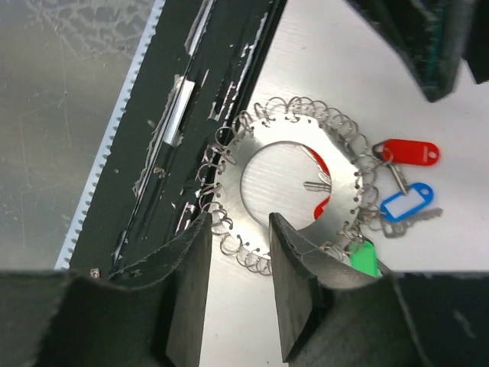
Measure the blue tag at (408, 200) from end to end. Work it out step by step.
Physical size ≈ 4.9 cm
Edges: (382, 216), (431, 188)
Apparent size = √((431 − 382)² + (216 − 188)²) = 56 px
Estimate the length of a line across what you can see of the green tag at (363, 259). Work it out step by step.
Physical size ≈ 2.2 cm
Edges: (351, 262), (376, 258)
Apparent size = √((376 − 351)² + (262 − 258)²) = 25 px
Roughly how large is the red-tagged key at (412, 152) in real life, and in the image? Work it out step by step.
Physical size ≈ 5.8 cm
Edges: (373, 149), (440, 155)
Apparent size = √((440 − 373)² + (155 − 149)²) = 67 px
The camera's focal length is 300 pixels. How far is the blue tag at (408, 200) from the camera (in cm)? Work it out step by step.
Distance = focal length × physical size / apparent size = 300 × 4.9 / 56 = 26.2 cm
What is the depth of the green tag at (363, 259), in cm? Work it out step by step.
Distance = focal length × physical size / apparent size = 300 × 2.2 / 25 = 26.4 cm
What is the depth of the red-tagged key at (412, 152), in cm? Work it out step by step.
Distance = focal length × physical size / apparent size = 300 × 5.8 / 67 = 26.0 cm
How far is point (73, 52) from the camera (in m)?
0.341
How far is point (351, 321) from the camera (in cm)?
5.0
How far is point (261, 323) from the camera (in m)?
0.282
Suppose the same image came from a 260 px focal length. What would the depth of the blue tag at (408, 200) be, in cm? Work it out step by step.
Distance = focal length × physical size / apparent size = 260 × 4.9 / 56 = 22.8 cm
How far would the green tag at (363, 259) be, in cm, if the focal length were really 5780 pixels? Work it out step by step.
Distance = focal length × physical size / apparent size = 5780 × 2.2 / 25 = 508.6 cm
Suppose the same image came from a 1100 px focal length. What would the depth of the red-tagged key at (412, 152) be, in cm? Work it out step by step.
Distance = focal length × physical size / apparent size = 1100 × 5.8 / 67 = 95.2 cm
